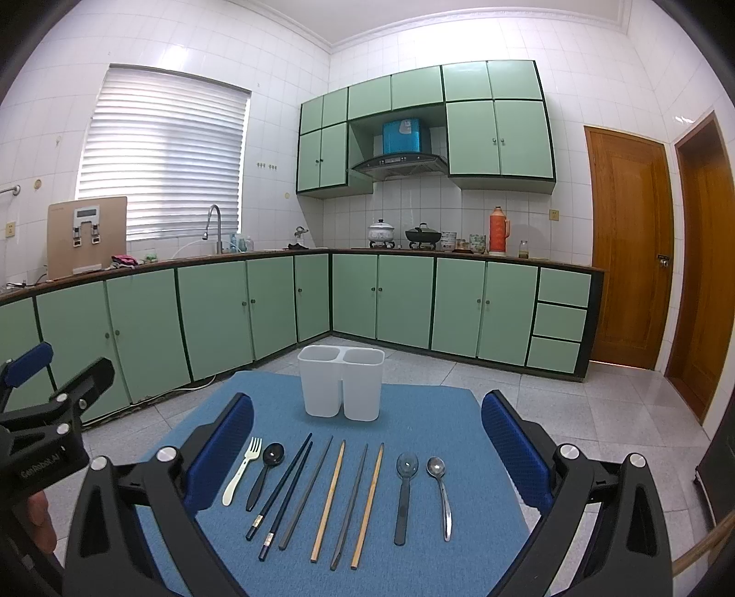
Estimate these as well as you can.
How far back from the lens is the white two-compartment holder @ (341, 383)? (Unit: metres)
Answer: 0.485 m
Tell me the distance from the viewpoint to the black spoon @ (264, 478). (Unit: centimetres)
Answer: 32.9 cm
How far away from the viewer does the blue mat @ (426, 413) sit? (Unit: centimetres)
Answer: 51.1 cm
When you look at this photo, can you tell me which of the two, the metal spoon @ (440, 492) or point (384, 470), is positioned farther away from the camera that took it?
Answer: point (384, 470)
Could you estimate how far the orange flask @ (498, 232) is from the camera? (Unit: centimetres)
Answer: 168.3 cm
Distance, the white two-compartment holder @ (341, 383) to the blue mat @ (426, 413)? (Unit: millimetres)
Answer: 176 mm
